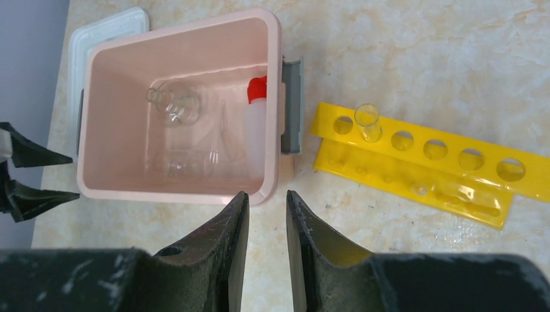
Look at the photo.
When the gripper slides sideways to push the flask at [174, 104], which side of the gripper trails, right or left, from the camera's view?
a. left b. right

b

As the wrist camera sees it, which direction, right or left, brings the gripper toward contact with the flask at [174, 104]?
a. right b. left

b

